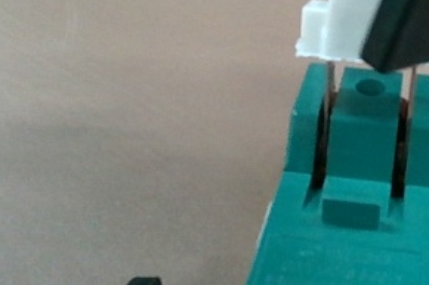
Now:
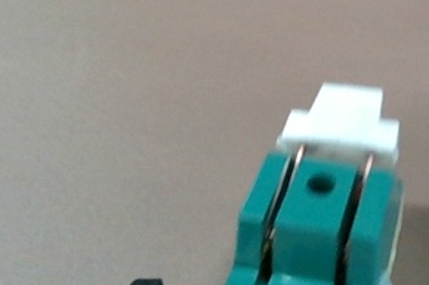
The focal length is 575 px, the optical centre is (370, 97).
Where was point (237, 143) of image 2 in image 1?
[250, 92]
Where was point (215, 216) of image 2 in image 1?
[237, 154]
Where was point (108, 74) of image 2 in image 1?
[104, 34]
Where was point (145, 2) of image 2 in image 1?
out of view
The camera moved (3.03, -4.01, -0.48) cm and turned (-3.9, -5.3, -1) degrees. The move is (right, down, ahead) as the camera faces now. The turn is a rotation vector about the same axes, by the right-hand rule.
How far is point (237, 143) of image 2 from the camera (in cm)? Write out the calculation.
In image 1: (250, 92)
Lens distortion: small
With the camera's turn undone = (250, 92) rotated by (3.9, 5.3, 1) degrees = (305, 52)
Parallax in y = 52 − 143 = -91 px
Pixels from centre = 52 − 97 = -45 px
Depth = (focal length × move down − pixels from centre × move ahead) ÷ parallax = (575 × (-4.01) − (-45) × (-0.48)) ÷ (-91) = (-2305.75 − 21.6) ÷ (-91) = -2327.35 ÷ (-91) = 25.6 cm
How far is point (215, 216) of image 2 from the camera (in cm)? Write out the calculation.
In image 1: (237, 154)
Lens distortion: small
With the camera's turn undone = (237, 154) rotated by (3.9, 5.3, 1) degrees = (292, 112)
Parallax in y = 112 − 216 = -104 px
Pixels from centre = 112 − 97 = 15 px
Depth = (focal length × move down − pixels from centre × move ahead) ÷ parallax = (575 × (-4.01) − 15 × (-0.48)) ÷ (-104) = (-2305.75 − (-7.2)) ÷ (-104) = -2298.55 ÷ (-104) = 22.1 cm
